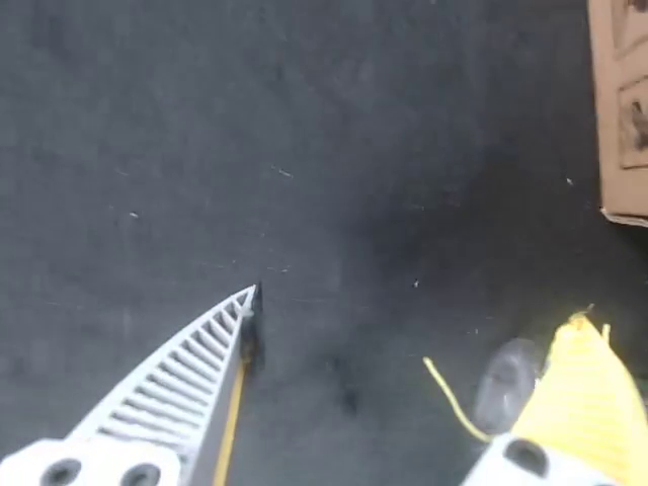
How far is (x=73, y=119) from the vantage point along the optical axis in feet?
0.610

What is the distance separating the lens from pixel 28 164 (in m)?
0.189

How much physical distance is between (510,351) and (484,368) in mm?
11

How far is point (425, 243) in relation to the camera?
0.163 meters

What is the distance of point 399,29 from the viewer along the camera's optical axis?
0.162 m

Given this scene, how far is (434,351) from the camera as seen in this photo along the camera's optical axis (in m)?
0.164

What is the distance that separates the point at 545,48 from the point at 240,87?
10.7 cm

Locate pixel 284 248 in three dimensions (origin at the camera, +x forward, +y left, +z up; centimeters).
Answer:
(17.2, 1.1, -0.4)

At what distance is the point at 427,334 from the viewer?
0.165 meters

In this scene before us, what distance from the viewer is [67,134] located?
0.186m

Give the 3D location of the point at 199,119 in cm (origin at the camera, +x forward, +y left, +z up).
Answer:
(17.6, 4.3, 4.6)

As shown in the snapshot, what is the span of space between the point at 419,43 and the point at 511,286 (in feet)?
0.297

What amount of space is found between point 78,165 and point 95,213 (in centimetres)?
2.1

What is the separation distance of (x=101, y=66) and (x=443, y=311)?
0.162 meters

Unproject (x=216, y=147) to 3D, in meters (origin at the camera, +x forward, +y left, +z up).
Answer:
(0.175, 0.037, 0.035)

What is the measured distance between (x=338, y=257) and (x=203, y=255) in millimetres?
53

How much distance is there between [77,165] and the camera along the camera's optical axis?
18.5 centimetres

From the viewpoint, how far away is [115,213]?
0.183 m
